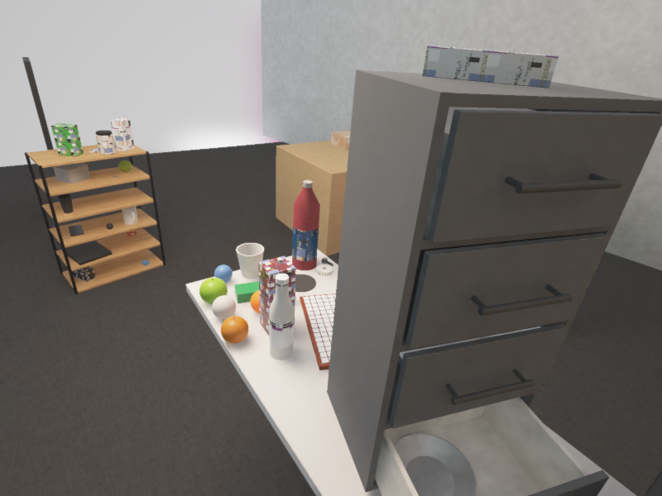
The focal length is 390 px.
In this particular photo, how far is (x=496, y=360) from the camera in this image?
629 mm

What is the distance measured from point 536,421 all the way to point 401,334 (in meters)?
0.381

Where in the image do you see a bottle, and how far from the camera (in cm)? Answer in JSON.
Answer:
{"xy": [281, 321], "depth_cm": 93.8}

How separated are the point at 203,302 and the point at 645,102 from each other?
3.583 ft

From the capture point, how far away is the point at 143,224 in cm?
256.6

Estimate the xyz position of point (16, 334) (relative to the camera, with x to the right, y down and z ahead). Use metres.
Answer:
(-1.651, 0.453, 2.066)

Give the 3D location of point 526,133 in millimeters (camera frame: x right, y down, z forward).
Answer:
(217, -127, 438)

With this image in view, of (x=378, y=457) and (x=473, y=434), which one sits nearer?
(x=378, y=457)

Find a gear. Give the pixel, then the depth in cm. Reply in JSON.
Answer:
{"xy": [324, 269], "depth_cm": 136.7}

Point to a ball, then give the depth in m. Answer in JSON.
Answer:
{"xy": [223, 307], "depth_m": 1.084}

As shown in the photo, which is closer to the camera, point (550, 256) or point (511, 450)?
point (550, 256)

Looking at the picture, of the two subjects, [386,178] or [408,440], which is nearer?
[386,178]

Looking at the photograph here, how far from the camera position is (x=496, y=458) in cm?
78.0

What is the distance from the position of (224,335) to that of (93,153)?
72.85 inches

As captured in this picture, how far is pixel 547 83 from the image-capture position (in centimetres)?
53.8

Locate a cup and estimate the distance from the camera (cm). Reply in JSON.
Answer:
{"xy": [250, 261], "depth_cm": 126.9}

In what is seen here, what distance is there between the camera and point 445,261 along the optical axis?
0.492 m

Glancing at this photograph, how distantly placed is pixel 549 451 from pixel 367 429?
32.7 cm

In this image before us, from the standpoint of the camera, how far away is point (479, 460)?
0.775 m

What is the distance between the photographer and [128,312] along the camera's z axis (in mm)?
2280

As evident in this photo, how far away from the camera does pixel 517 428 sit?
0.768 meters
